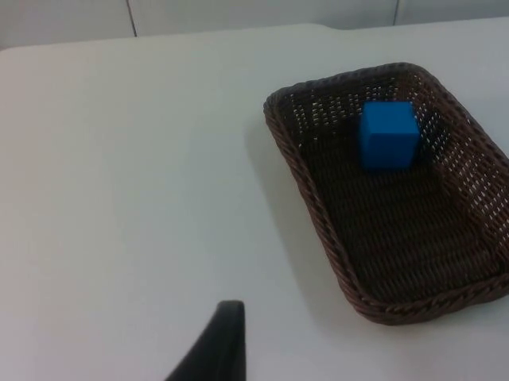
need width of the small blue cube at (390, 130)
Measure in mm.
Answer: roughly 60 mm
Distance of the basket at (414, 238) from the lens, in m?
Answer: roughly 0.471 m
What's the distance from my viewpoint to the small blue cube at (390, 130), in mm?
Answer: roughly 488 mm
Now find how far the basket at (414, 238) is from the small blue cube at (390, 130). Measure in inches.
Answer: roughly 4.3 in
